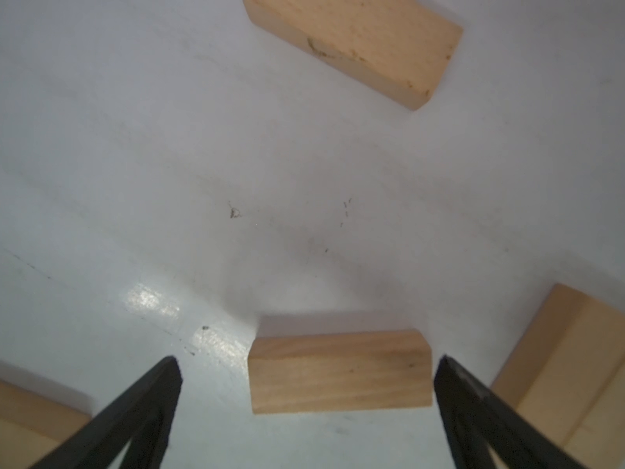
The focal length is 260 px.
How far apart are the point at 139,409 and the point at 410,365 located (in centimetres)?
9.4

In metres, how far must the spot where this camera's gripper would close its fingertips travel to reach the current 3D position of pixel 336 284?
0.037

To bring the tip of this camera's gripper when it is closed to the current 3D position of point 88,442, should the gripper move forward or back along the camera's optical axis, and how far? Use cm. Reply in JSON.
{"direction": "back", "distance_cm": 3.6}

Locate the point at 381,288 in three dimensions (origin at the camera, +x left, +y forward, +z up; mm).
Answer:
(-31, 119, -22)

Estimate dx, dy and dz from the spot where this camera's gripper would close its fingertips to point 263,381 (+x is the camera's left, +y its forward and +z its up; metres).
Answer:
(0.017, 0.014, -0.010)

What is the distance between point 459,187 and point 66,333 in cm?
19.1

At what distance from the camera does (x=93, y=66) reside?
0.343 feet

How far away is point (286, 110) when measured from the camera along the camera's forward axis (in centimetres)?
10.7

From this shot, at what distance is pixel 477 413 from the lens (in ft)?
0.249

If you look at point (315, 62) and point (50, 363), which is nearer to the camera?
point (315, 62)

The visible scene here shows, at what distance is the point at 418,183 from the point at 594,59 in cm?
7.9

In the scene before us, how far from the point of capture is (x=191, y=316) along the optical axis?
0.123 meters

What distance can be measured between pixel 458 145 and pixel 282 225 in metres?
0.080

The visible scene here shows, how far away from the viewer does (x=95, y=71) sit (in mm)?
105

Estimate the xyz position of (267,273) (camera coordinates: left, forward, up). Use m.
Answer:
(0.021, 0.119, -0.016)

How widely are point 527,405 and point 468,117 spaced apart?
111 mm

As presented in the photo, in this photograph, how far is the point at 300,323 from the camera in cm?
12.3

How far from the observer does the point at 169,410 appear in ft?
0.298

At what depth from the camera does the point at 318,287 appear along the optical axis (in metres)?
0.120

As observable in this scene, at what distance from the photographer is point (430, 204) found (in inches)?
4.43

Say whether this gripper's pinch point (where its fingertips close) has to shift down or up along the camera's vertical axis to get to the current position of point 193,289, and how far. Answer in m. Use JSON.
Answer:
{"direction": "up", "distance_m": 0.023}

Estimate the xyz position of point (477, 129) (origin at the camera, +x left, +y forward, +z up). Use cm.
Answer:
(-6.7, 10.7, 4.0)

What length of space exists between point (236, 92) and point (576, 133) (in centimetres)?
13.9
